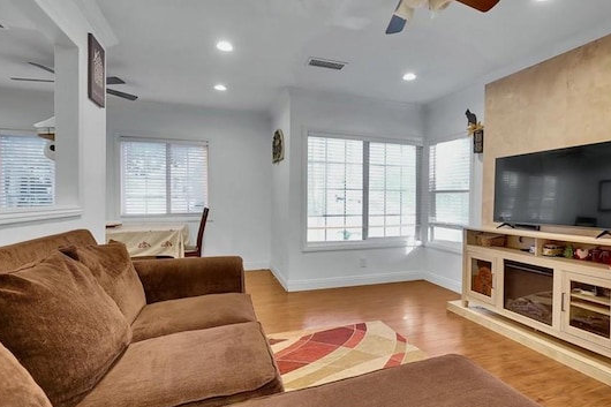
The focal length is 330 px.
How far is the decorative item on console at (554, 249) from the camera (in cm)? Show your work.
Edges: (541, 249), (564, 249)
Real size ≈ 18.4 cm
Size in pixels = 564 − 541 = 23 px
Depth = focal length × real size / size in pixels = 330 × 18.4 / 23 = 264.0 cm
